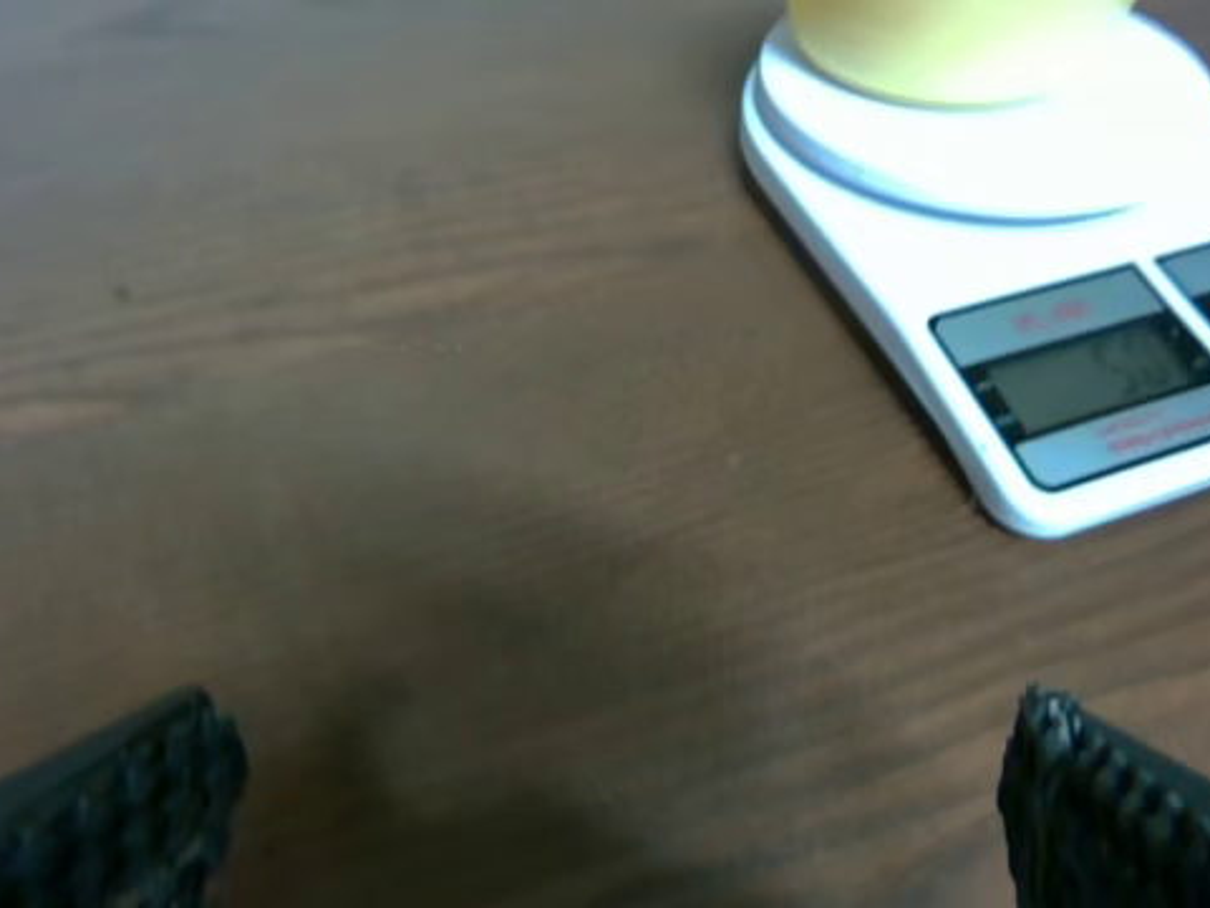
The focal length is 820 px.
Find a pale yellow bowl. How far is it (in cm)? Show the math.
Location: (928, 51)
Edge pixels: (805, 52), (1095, 52)
Span in the image = 1095 - 805 = 290 px
Real span: about 8.2 cm
Depth = focal length * real span / span in the image = 820 * 8.2 / 290 = 23.2 cm
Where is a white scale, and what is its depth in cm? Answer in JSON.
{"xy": [1140, 306], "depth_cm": 21.8}
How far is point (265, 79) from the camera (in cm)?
34.3
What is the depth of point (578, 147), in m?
0.307
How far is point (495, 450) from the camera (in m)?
0.218
